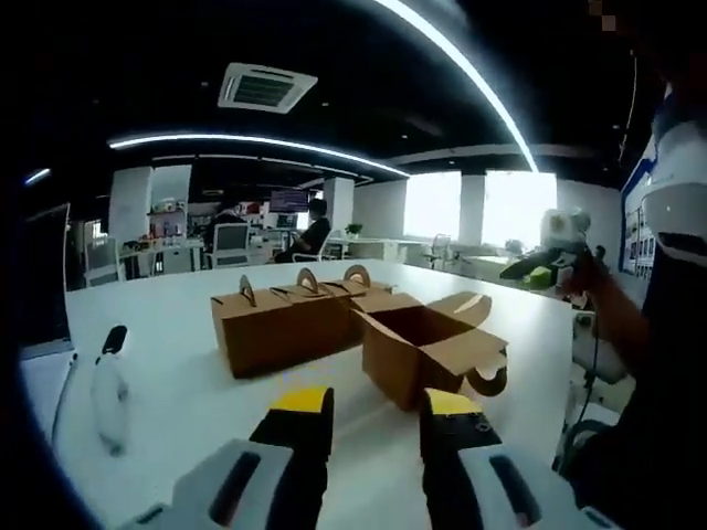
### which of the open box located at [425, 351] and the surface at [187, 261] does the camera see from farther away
The surface at [187, 261]

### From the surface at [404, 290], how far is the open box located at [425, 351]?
Approx. 0.55m

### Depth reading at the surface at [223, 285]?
Approx. 0.64m

